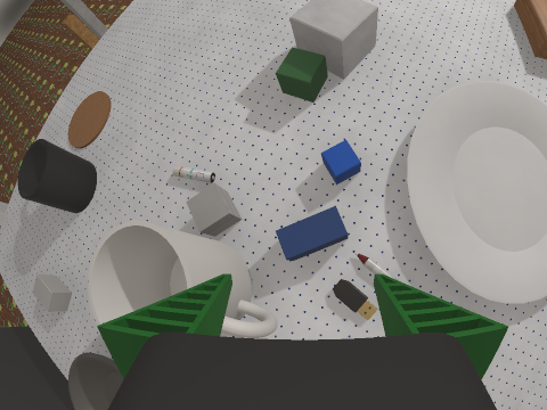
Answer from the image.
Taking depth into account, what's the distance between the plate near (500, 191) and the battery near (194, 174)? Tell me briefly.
I'd say 0.281m.
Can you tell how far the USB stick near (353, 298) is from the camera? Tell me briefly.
I'd say 0.217m.
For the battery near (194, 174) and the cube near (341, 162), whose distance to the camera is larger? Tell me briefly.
The farther one is the battery.
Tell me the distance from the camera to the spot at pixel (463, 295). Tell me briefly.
It's 0.202m away.
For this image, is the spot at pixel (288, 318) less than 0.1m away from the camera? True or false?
false
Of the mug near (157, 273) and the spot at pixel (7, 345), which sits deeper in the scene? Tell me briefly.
the spot at pixel (7, 345)
